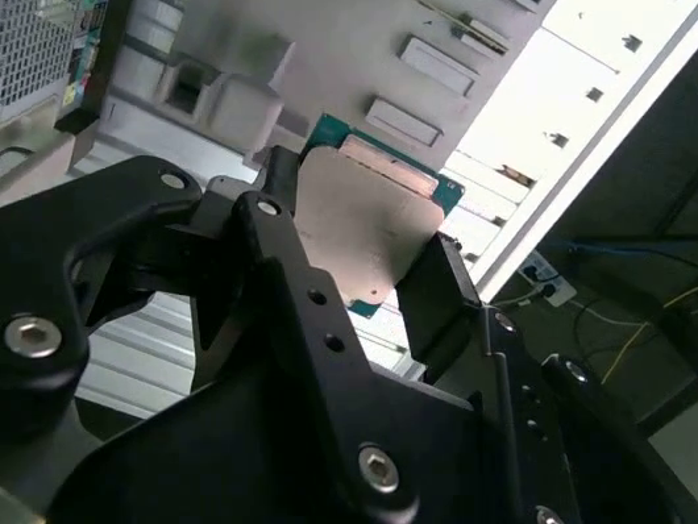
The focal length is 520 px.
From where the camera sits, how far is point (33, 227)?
0.247 feet

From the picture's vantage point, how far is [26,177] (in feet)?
0.932

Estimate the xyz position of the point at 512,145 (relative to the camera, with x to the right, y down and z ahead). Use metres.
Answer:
(0.126, -0.090, 0.403)

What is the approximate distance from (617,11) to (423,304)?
1.053 feet

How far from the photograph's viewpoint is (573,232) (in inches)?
52.54

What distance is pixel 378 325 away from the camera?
497 millimetres

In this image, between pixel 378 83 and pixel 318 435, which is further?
pixel 378 83

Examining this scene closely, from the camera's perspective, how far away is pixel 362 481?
6.2 cm

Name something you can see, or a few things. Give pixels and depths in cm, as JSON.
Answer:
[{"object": "perforated case wall", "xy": [30, 5], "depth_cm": 23.9}, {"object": "tray", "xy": [340, 19], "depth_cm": 34.4}, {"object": "CPU", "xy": [366, 223], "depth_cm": 14.9}]

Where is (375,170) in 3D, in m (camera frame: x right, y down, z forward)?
(0.007, -0.025, 0.142)

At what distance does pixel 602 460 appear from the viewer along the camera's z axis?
0.335 ft

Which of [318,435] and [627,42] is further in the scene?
[627,42]

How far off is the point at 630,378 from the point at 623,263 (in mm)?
454

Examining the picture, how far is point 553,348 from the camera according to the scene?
158.4 cm

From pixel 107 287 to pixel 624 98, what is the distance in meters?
0.398

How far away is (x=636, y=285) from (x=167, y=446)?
62.35 inches

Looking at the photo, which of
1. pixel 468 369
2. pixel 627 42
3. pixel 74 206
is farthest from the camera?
pixel 627 42

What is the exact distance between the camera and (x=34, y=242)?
73mm
